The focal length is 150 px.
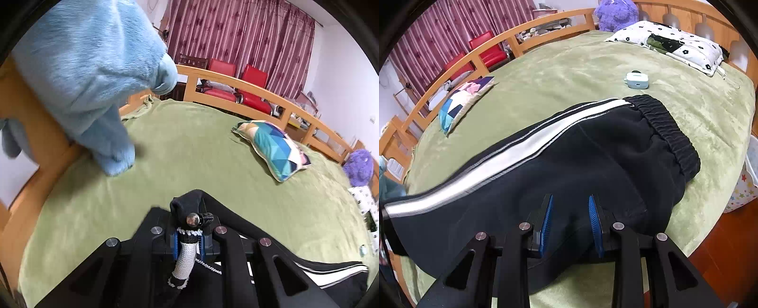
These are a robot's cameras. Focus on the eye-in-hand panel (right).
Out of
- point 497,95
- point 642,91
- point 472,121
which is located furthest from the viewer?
point 497,95

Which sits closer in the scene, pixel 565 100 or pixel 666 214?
pixel 666 214

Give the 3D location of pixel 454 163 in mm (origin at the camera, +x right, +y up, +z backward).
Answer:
(-364, -6, -346)

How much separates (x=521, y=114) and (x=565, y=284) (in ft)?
1.250

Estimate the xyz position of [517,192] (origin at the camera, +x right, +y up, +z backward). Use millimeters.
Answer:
(-71, -41, -181)

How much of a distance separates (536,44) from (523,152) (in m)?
1.030

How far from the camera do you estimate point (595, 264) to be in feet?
0.477

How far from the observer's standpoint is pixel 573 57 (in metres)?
0.537

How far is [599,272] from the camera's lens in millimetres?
138

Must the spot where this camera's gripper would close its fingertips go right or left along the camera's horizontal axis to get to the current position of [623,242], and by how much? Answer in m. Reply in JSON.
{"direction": "right", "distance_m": 0.025}

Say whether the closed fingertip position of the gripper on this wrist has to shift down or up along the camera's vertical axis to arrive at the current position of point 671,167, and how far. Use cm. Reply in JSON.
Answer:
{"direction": "up", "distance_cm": 3.0}

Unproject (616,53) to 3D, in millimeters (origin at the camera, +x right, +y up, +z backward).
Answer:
(196, 470, -484)

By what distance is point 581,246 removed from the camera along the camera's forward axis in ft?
0.388

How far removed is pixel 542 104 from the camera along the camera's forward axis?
360mm

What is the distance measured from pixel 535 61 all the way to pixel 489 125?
50.0cm

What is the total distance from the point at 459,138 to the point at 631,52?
2.601 ft

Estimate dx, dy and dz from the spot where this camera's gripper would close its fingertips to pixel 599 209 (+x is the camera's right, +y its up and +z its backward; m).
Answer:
(0.018, 0.004, 0.033)

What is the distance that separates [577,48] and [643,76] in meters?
0.542

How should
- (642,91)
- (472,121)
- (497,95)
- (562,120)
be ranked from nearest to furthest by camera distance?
(562,120) → (642,91) → (472,121) → (497,95)

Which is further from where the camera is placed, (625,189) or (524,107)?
(524,107)

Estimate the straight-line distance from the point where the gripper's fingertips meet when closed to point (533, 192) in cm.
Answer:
6.8

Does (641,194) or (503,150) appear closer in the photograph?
(641,194)

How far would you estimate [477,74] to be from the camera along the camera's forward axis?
0.723m

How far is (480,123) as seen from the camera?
1.363 ft

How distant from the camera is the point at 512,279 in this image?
4.0 centimetres

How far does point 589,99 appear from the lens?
12.53 inches

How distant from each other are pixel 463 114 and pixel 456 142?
181 mm
